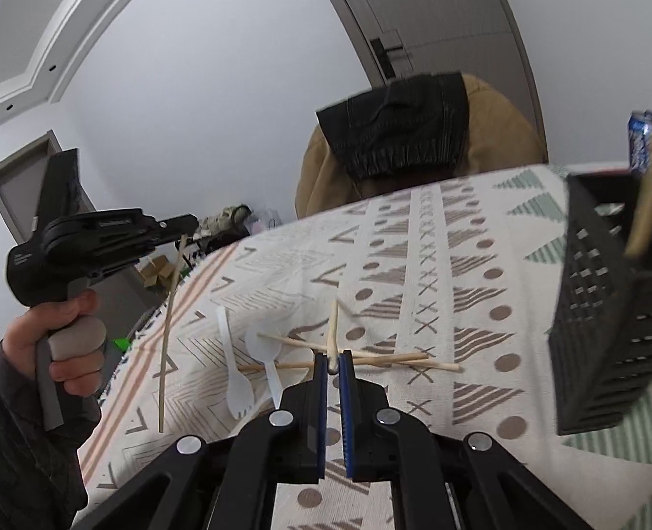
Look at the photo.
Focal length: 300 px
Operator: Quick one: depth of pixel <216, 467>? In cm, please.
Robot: 6.2
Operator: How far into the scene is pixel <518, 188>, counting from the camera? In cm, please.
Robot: 32.8
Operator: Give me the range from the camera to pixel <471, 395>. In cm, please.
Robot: 16.2
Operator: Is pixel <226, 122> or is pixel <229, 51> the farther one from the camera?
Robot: pixel <226, 122>
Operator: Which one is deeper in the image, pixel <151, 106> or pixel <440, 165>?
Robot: pixel <151, 106>
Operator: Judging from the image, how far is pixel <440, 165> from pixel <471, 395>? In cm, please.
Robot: 42.5
